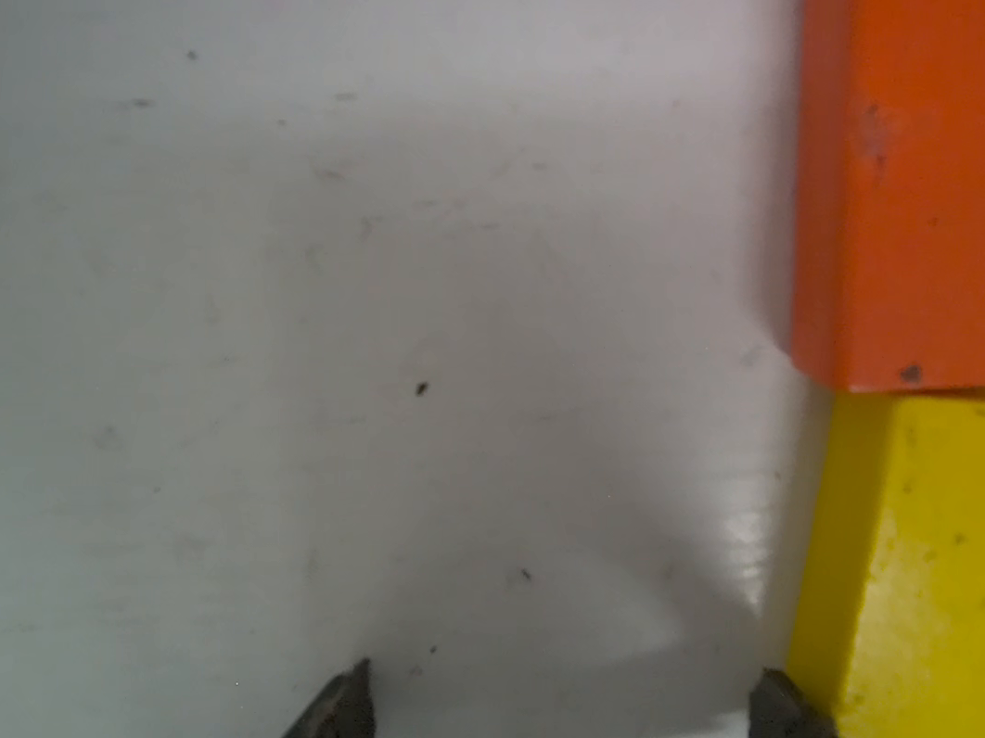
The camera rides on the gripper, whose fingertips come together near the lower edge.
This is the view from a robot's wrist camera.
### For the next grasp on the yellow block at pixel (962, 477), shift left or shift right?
right

